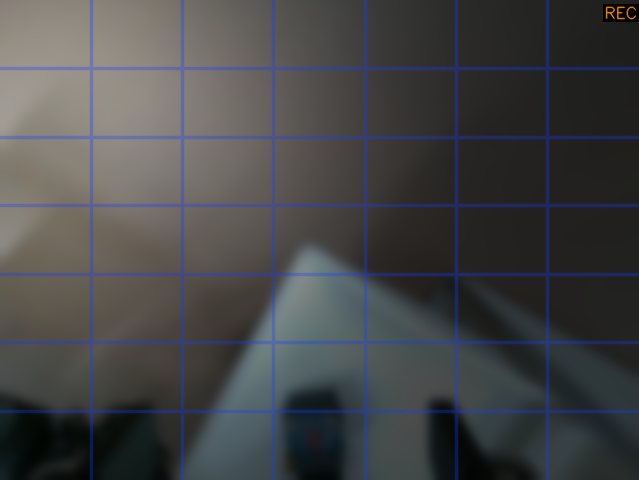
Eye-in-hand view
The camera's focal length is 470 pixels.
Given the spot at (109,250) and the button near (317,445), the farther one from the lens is the spot at (109,250).
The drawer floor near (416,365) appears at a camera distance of 0.30 m.
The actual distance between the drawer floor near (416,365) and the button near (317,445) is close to 0.08 m.
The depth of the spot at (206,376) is 0.45 m.
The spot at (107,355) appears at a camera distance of 0.45 m.
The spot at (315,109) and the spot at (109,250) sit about 0.23 m from each other.
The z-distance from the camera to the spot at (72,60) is 0.39 m.
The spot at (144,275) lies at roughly 0.43 m from the camera.
